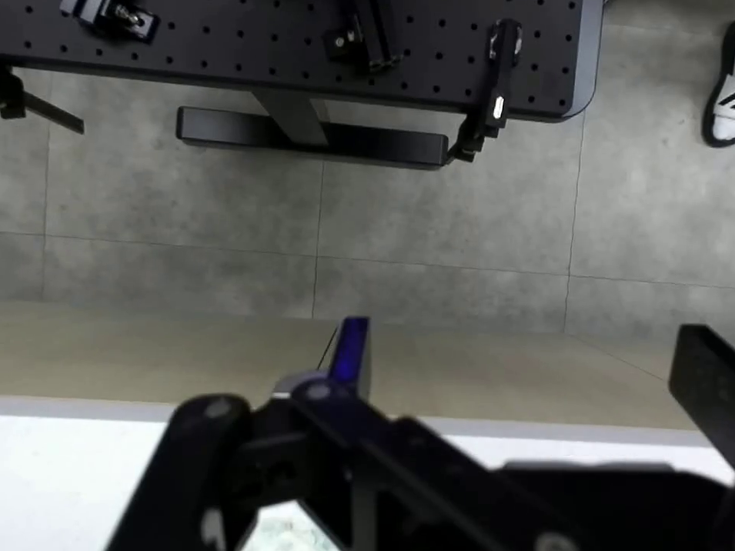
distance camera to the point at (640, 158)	1.40 m
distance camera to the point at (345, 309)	1.43 m
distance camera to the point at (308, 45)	0.50 m
